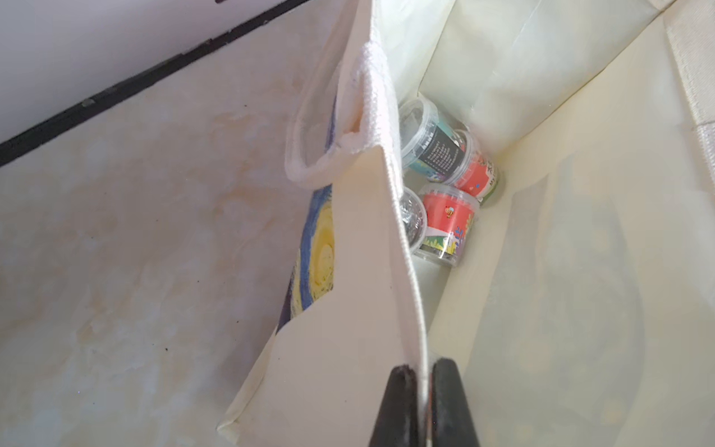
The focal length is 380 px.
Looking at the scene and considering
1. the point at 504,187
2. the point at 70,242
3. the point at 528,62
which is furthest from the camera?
the point at 70,242

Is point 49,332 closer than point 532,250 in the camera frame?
No

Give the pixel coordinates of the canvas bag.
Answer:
(601,261)

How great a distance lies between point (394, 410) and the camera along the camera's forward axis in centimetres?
8.1

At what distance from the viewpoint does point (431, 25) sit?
0.283m

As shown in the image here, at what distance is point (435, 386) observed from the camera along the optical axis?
0.087m

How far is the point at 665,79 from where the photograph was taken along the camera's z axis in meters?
0.201

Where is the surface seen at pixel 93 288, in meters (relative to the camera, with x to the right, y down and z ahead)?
(-0.251, 0.055, 0.420)

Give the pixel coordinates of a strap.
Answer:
(370,97)

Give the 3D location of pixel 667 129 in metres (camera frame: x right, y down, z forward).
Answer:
(0.189, -0.053, 0.198)

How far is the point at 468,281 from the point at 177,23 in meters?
0.464

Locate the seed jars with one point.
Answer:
(447, 218)

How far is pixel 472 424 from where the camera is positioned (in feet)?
0.249

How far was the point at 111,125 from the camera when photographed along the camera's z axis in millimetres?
474

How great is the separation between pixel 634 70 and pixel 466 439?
265 mm

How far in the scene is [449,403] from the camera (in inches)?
3.18

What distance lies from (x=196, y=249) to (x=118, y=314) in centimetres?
8.3

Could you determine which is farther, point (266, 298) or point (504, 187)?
point (266, 298)

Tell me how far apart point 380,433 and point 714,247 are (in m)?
0.211

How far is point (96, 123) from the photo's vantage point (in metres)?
0.476
